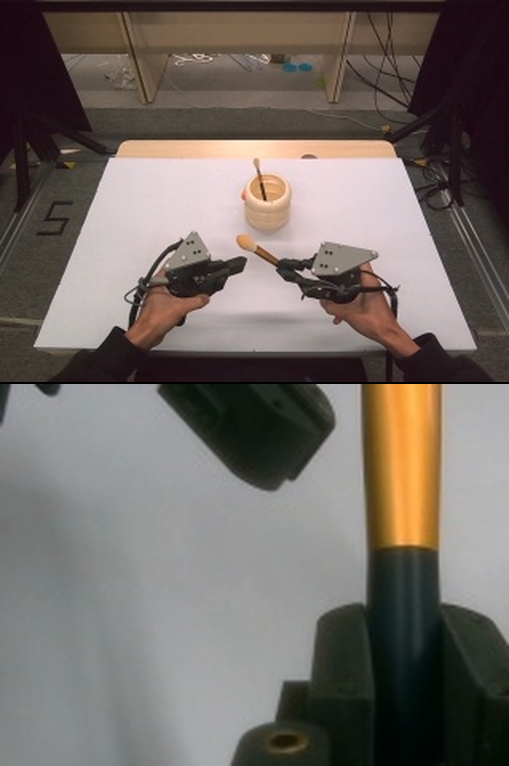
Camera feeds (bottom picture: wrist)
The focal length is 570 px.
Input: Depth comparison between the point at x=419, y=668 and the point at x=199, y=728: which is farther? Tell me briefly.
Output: The point at x=199, y=728, it's more distant.
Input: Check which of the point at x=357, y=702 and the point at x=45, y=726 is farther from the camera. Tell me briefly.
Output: It's the point at x=45, y=726.
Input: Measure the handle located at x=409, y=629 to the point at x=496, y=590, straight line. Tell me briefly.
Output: Roughly 244 millimeters.
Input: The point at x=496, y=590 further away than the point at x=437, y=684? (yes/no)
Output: yes
